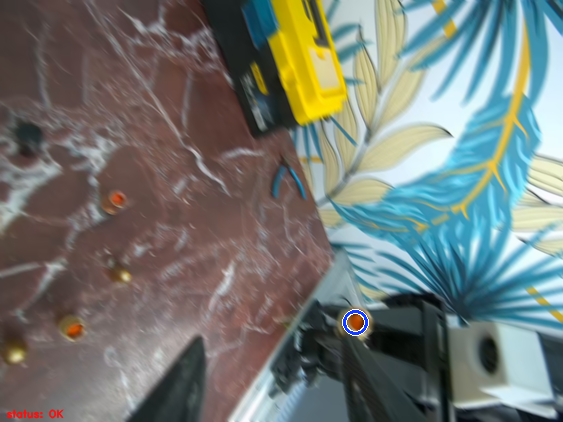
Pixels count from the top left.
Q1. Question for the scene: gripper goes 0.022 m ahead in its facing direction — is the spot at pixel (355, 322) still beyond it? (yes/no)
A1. yes

